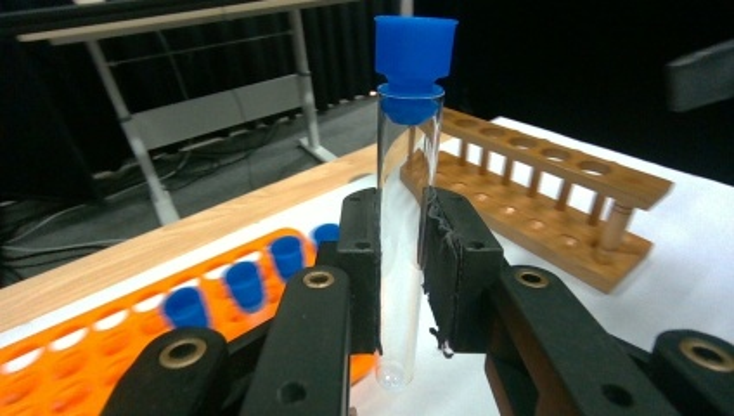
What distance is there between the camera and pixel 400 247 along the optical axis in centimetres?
8.6

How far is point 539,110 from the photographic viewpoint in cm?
106.7

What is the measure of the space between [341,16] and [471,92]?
131.5cm

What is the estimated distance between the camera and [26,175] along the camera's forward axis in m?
1.46

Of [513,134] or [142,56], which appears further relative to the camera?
[142,56]

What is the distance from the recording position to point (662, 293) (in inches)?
11.00

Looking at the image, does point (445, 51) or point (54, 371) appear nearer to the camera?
point (445, 51)

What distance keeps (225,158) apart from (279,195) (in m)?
1.62

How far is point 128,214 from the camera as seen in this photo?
159.8 centimetres

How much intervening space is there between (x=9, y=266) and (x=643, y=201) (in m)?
1.85

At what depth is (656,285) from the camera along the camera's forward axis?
0.29 m

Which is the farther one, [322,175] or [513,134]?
[322,175]

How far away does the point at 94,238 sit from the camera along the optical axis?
147.0 cm

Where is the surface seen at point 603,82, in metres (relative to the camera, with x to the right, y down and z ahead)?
(0.560, -0.300, 0.884)

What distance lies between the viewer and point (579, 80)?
937 mm

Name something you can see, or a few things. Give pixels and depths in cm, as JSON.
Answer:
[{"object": "capped test tube", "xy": [404, 189], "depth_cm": 7.8}]

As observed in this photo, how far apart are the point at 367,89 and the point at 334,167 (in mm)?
2222

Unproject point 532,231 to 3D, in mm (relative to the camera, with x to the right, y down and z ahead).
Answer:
(144, 19, 327)
